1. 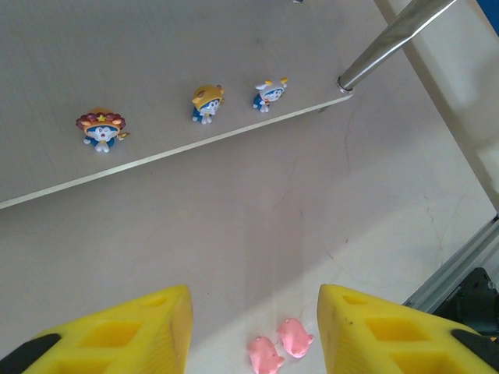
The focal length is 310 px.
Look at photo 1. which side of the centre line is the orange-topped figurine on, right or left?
Left.
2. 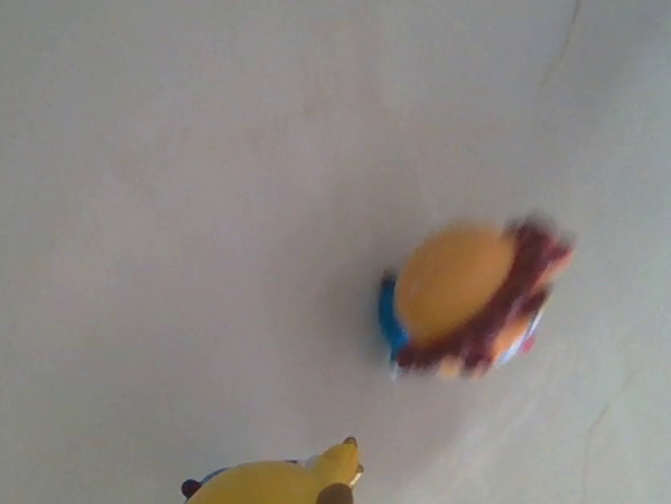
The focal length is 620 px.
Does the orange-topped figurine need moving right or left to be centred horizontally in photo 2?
Left.
